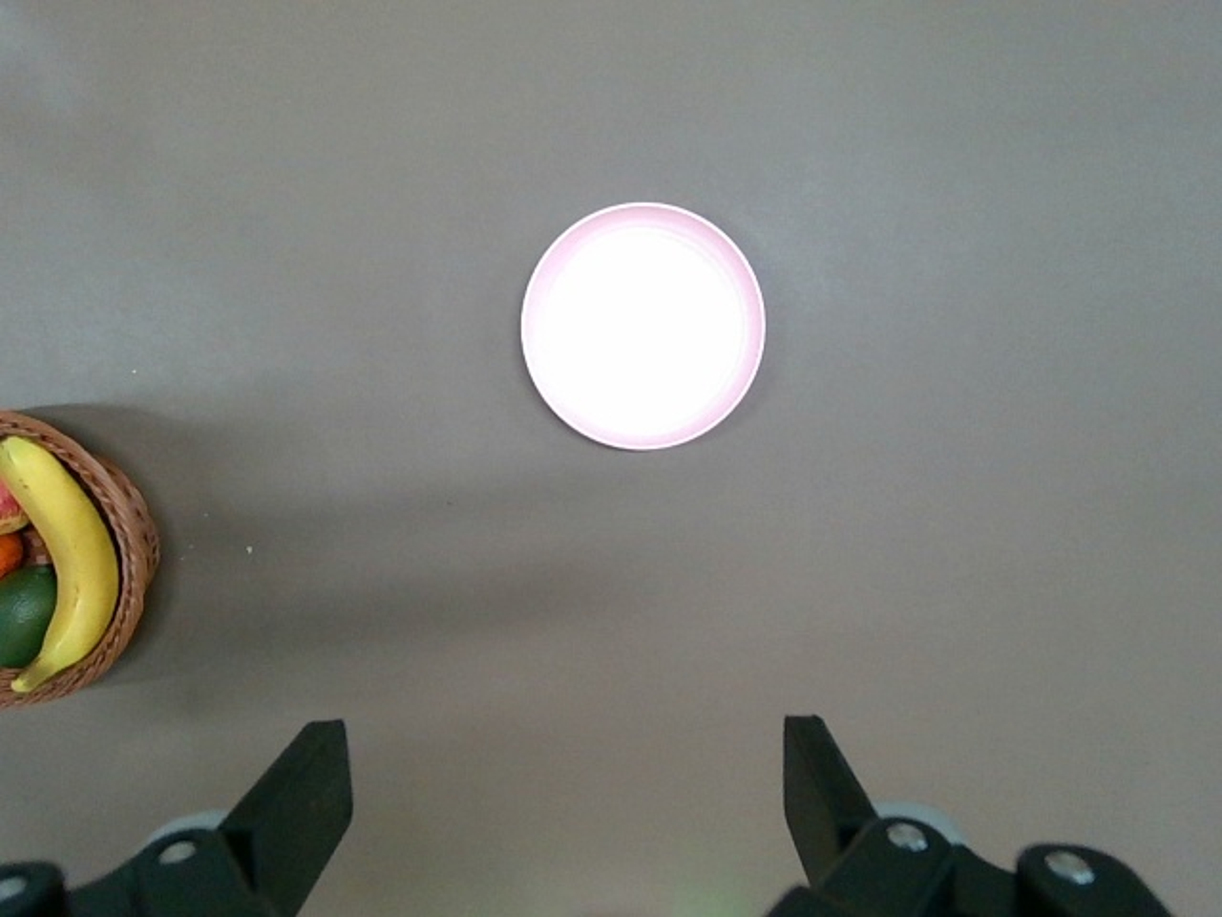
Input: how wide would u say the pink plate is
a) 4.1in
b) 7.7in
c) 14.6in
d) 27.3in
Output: b) 7.7in
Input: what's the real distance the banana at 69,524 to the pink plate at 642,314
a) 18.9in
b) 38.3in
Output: a) 18.9in
